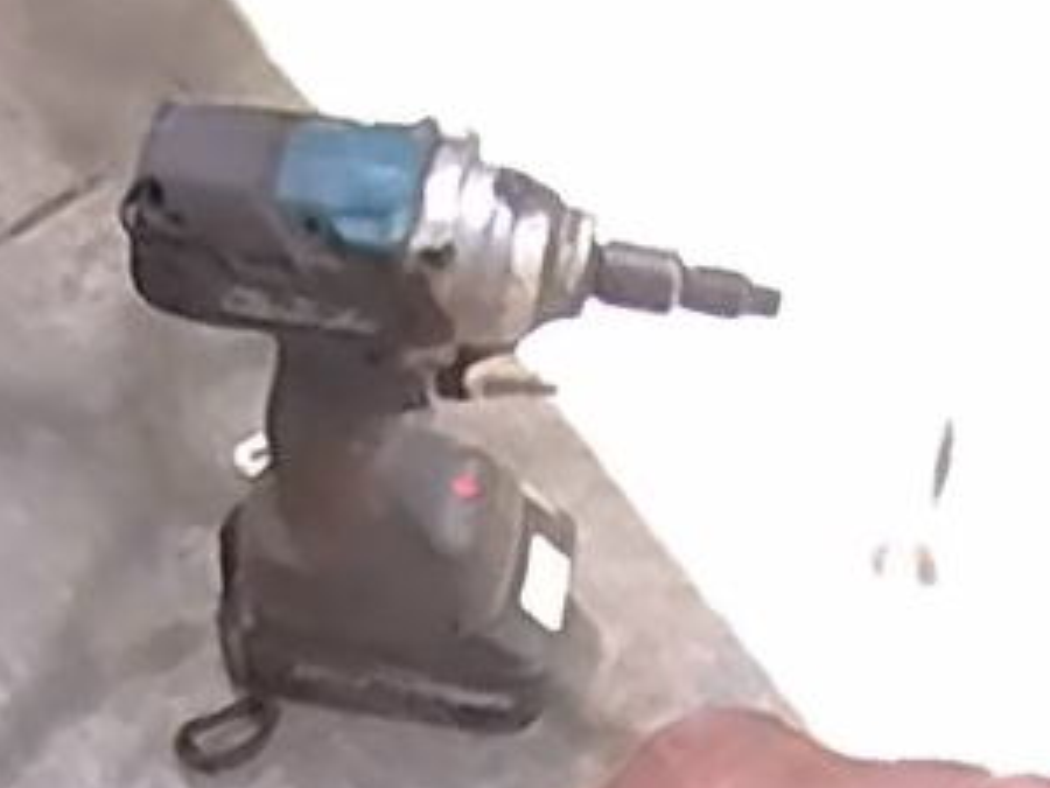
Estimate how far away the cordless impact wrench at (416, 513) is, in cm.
67.4
